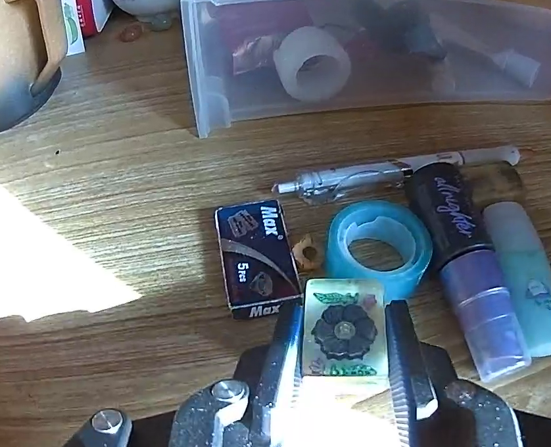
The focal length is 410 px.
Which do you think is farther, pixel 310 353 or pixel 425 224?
pixel 425 224

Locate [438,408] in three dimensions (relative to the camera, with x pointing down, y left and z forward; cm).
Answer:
(3.9, -3.2, 7.2)

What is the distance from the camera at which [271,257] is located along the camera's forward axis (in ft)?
0.498

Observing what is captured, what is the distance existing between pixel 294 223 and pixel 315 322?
0.064m

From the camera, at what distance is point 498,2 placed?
0.173 meters

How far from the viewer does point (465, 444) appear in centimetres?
6.1

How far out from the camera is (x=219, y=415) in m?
0.073

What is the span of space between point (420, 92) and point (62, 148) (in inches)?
8.53

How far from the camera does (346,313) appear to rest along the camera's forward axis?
11.6 centimetres

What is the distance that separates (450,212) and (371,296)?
0.051 meters

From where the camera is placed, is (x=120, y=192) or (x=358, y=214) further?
(x=120, y=192)

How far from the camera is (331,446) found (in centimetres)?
11.4

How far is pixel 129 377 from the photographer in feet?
0.429

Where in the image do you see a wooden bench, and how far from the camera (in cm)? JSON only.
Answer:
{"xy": [96, 156], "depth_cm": 20.7}

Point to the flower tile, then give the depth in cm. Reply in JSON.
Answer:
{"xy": [344, 330], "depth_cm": 11.3}

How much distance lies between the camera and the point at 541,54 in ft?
0.668

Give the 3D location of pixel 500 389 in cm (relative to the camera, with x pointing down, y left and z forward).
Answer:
(6.1, -7.8, 11.9)

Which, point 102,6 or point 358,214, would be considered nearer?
point 358,214
